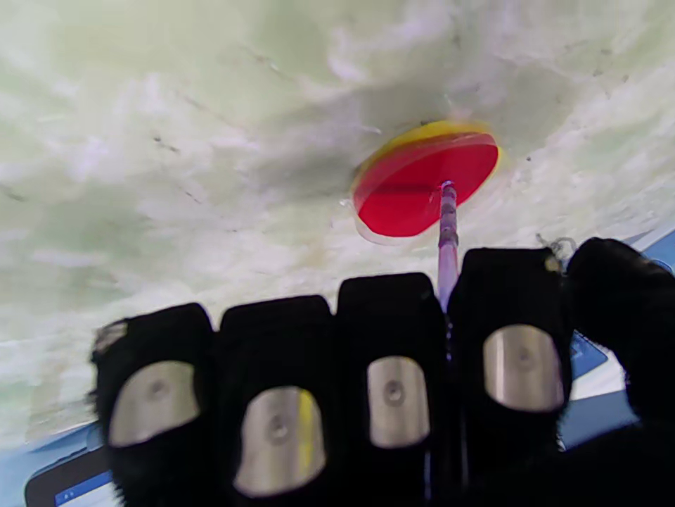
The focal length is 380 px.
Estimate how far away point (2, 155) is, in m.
0.11
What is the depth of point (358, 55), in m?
0.12
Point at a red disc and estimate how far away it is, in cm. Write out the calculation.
Pixel: (399, 187)
Edges: (362, 221), (488, 134)
Size in pixels = sqrt((488 - 362)^2 + (221 - 134)^2) = 153 px
Physical size: about 7.5 cm
Distance from the camera = focal length * physical size / size in pixels = 380 * 7.5 / 153 = 18.6 cm
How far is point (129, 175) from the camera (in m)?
0.14
